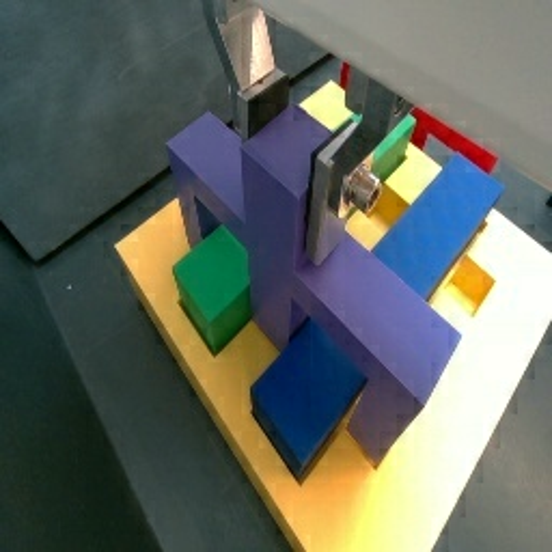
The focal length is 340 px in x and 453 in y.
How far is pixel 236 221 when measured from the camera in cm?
16.3

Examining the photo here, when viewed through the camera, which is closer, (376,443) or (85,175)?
(376,443)

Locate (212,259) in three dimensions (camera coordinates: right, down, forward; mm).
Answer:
(-33, -8, 198)

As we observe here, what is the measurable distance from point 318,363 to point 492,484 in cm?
15.2

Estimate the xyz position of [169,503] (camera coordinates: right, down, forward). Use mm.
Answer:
(-65, 109, 216)

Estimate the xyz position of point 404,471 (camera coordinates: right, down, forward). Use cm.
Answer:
(7.1, 7.6, 17.6)

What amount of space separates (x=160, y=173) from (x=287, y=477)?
26.2 centimetres

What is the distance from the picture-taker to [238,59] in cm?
12.2

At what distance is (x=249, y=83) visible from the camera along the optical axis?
129 millimetres

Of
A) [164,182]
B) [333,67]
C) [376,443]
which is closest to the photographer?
[376,443]

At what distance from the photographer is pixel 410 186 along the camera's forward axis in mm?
266

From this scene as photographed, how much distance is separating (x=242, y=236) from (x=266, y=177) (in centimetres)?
4.3

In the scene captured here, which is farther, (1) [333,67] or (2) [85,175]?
(1) [333,67]

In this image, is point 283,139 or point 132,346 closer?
point 283,139

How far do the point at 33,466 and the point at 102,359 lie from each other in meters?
0.104

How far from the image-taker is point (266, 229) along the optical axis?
146 mm

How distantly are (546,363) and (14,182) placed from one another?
440mm

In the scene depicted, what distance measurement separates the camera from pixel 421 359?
0.423 feet

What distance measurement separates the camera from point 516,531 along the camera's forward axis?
0.696 feet

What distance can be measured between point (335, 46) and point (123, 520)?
211 mm

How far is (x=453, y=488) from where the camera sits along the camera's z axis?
0.173 metres

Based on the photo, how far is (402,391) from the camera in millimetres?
126

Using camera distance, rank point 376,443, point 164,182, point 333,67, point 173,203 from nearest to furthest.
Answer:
point 376,443 → point 173,203 → point 164,182 → point 333,67
